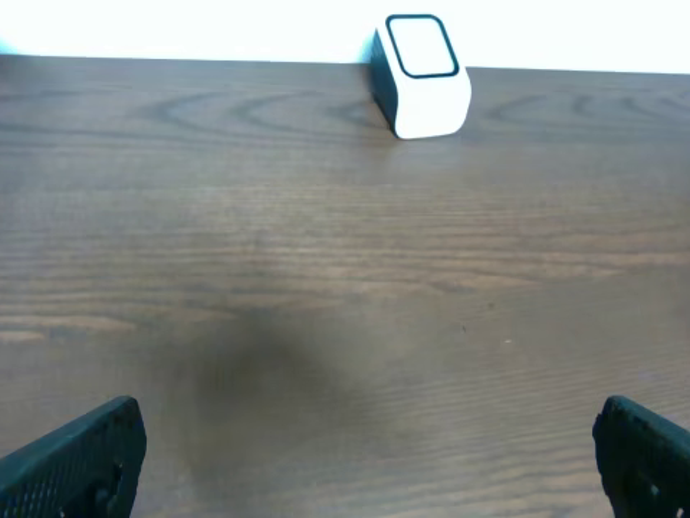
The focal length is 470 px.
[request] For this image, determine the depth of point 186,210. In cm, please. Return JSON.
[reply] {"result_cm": 42.9}
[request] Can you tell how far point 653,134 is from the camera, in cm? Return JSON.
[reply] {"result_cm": 60.3}
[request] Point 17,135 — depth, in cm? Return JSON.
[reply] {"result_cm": 45.7}
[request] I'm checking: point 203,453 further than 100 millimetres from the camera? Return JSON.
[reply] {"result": true}
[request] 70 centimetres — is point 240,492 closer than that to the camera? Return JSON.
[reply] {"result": true}
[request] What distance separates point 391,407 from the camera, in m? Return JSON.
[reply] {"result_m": 0.345}
